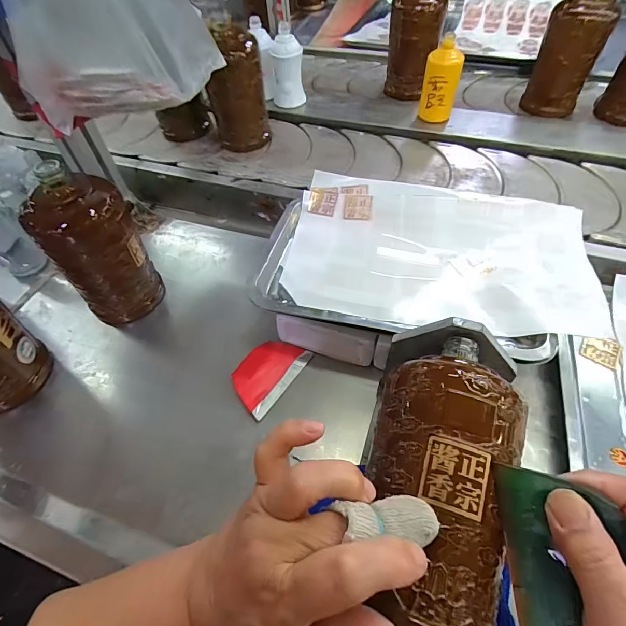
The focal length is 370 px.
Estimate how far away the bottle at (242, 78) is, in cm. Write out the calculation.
Edges: (225, 21), (244, 153)
Actual span: about 20.6 cm
Span in the image = sqrt((244 - 225)^2 + (153 - 21)^2) = 133 px
Distance from the camera = focal length * actual span / span in the image = 370 * 20.6 / 133 = 57.3 cm
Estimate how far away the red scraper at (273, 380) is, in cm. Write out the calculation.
Edges: (311, 352), (255, 420)
Actual span: about 9.4 cm
Span in the image = sqrt((311 - 255)^2 + (420 - 352)^2) = 88 px
Distance from the camera = focal length * actual span / span in the image = 370 * 9.4 / 88 = 39.5 cm
